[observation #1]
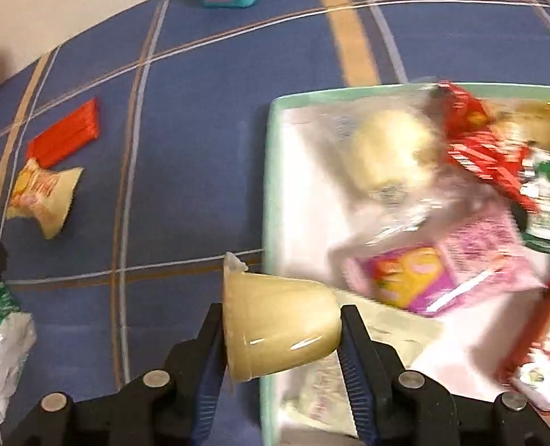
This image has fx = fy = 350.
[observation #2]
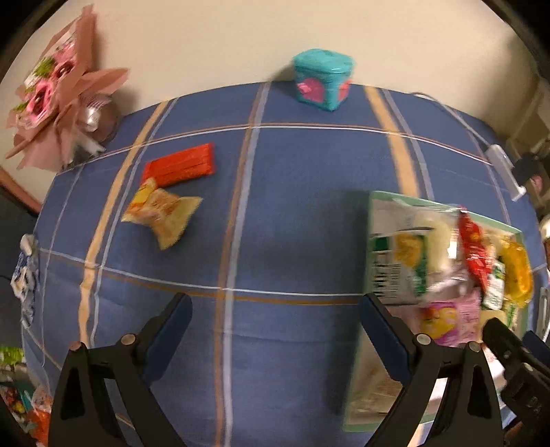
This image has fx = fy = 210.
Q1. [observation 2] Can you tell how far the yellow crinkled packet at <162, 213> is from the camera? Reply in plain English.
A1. 0.200 m from the camera.

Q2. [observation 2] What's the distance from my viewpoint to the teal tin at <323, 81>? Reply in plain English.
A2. It's roughly 0.238 m from the lens.

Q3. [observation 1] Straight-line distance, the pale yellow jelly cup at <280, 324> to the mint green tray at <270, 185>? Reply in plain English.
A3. Looks like 0.127 m.

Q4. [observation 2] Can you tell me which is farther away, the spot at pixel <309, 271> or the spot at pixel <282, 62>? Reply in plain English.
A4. The spot at pixel <282, 62>.

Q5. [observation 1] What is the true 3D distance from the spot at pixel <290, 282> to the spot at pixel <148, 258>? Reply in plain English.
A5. I'd say 0.175 m.

